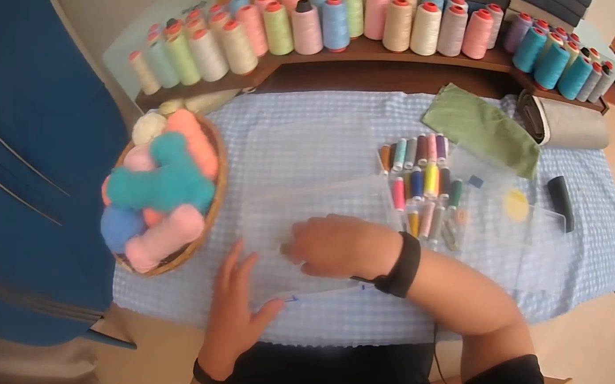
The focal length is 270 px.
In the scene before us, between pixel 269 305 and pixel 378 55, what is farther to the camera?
pixel 378 55

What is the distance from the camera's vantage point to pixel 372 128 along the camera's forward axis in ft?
1.649

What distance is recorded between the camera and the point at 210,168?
16.57 inches

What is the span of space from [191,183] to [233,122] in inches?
9.19

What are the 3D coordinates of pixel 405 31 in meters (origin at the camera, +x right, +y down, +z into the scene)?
(0.174, -0.301, 0.420)

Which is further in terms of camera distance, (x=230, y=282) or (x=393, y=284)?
(x=230, y=282)

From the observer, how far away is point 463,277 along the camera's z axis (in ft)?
0.860

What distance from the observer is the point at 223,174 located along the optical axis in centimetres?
41.7

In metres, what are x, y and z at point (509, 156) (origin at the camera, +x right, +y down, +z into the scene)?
(0.374, -0.066, 0.403)

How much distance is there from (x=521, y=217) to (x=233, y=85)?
598mm

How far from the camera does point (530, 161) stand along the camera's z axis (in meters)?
0.370

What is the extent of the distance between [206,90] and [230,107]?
0.076 meters

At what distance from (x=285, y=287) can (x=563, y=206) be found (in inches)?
21.25

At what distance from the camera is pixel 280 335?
380 millimetres

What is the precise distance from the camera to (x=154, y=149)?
39.0 cm

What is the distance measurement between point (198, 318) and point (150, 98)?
1.555 ft

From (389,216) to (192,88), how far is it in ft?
1.523

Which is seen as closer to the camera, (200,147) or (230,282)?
(230,282)

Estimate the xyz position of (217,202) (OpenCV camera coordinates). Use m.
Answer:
(-0.136, 0.016, 0.398)

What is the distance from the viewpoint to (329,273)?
11.76 inches

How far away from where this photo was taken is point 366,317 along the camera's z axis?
1.196 ft
